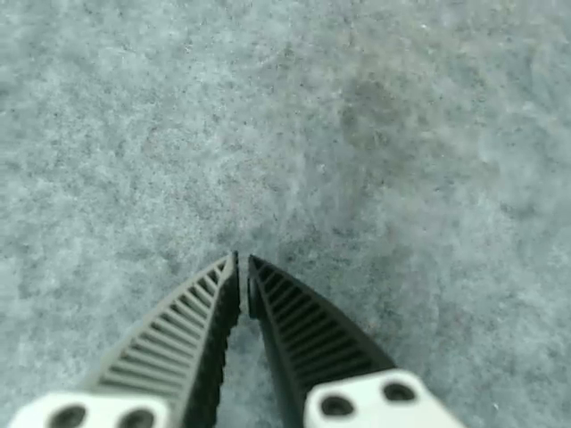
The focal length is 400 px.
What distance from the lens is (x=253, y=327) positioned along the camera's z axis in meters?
0.13

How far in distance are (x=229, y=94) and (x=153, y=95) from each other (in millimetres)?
27

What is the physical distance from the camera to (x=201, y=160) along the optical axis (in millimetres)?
143

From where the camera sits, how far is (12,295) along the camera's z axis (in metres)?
0.13

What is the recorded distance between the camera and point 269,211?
0.465ft

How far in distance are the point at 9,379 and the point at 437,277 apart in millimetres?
146

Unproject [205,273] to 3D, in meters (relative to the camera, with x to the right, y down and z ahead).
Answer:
(-0.022, 0.016, 0.114)

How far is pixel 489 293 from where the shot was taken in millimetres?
143

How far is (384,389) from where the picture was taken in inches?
2.94

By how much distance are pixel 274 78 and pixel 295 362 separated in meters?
0.10

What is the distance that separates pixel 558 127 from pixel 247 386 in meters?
0.15

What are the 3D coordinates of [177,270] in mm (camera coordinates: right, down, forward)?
(-36, 18, 135)

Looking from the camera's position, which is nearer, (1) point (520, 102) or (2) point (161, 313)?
(2) point (161, 313)

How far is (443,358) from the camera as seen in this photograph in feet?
0.45

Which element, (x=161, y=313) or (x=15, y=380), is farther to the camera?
(x=15, y=380)

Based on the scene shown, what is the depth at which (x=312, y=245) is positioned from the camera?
0.14 m

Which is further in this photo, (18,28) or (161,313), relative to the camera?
(18,28)

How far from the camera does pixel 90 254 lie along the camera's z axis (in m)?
0.13

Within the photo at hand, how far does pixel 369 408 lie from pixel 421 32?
144mm

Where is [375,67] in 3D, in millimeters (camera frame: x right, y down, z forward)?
(35, -57, 155)

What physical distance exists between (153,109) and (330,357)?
0.349ft
